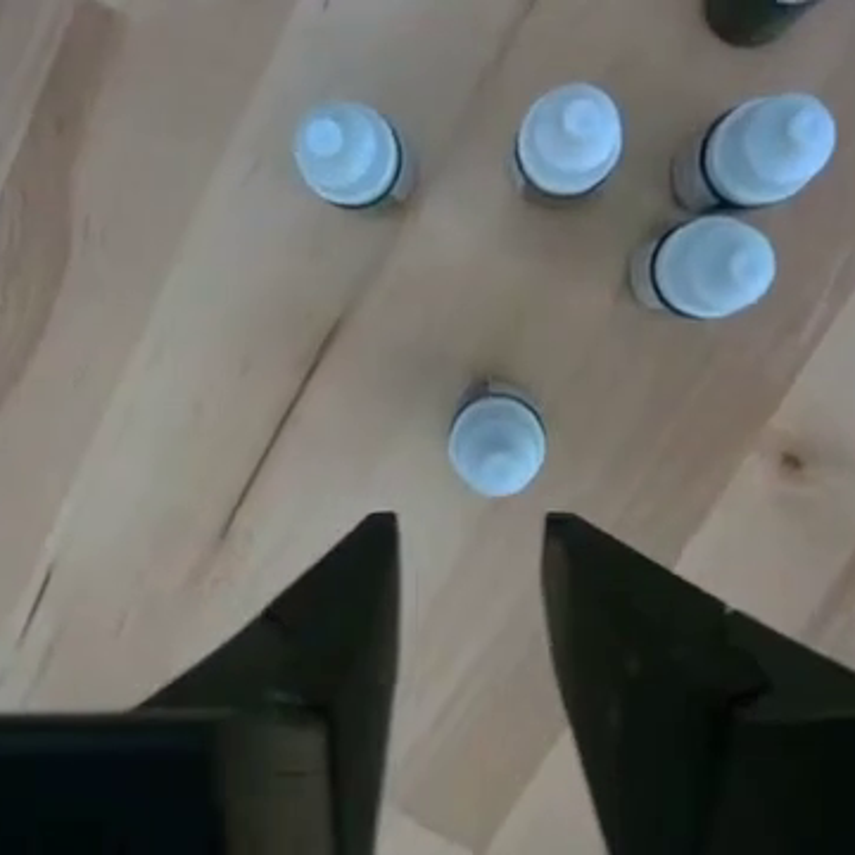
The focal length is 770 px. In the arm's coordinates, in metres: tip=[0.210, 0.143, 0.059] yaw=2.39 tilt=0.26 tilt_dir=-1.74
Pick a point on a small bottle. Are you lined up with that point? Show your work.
Small bottle: pixel (761, 153)
Going straight down, the gripper lands at: (493, 505)
Error right in the image ≈ 0.042 m
Error up in the image ≈ 0.059 m
Image right, in the arm's axes = (cos(yaw), sin(yaw)) = (cos(2.39), sin(2.39)) = (-0.731, 0.683)
Image up, in the arm's axes = (-sin(yaw), cos(yaw)) = (-0.683, -0.731)
Move = error right × image right + error up × image up = 0.042 × (-0.731, 0.683) + 0.059 × (-0.683, -0.731) = (-0.071, -0.014) m
New position = tip + move = (0.210, 0.143) + (-0.071, -0.014) = (0.139, 0.129) m
Length of the move = √((-0.071)² + (-0.014)²) = 0.072 m
Lined up (within 0.02 m)? 0.072 ≥ 0.02, so no
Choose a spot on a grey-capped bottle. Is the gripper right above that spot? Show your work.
Grey-capped bottle: pixel (751, 34)
Going straight down, the gripper lands at: (493, 505)
Error right in the image ≈ 0.048 m
Error up in the image ≈ 0.089 m
Image right, in the arm's axes = (cos(yaw), sin(yaw)) = (cos(2.39), sin(2.39)) = (-0.731, 0.683)
Image up, in the arm's axes = (-sin(yaw), cos(yaw)) = (-0.683, -0.731)
Move = error right × image right + error up × image up = 0.048 × (-0.731, 0.683) + 0.089 × (-0.683, -0.731) = (-0.096, -0.032) m
New position = tip + move = (0.210, 0.143) + (-0.096, -0.032) = (0.114, 0.111) m
Length of the move = √((-0.096)² + (-0.032)²) = 0.101 m
Lined up (within 0.02 m)? 0.101 ≥ 0.02, so no
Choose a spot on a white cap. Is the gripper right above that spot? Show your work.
White cap: pixel (571, 127)
Going straight down, the gripper lands at: (493, 505)
Error right in the image ≈ 0.011 m
Error up in the image ≈ 0.064 m
Image right, in the arm's axes = (cos(yaw), sin(yaw)) = (cos(2.39), sin(2.39)) = (-0.731, 0.683)
Image up, in the arm's axes = (-sin(yaw), cos(yaw)) = (-0.683, -0.731)
Move = error right × image right + error up × image up = 0.011 × (-0.731, 0.683) + 0.064 × (-0.683, -0.731) = (-0.052, -0.039) m
New position = tip + move = (0.210, 0.143) + (-0.052, -0.039) = (0.158, 0.104) m
Length of the move = √((-0.052)² + (-0.039)²) = 0.065 m
Lined up (within 0.02 m)? 0.065 ≥ 0.02, so no
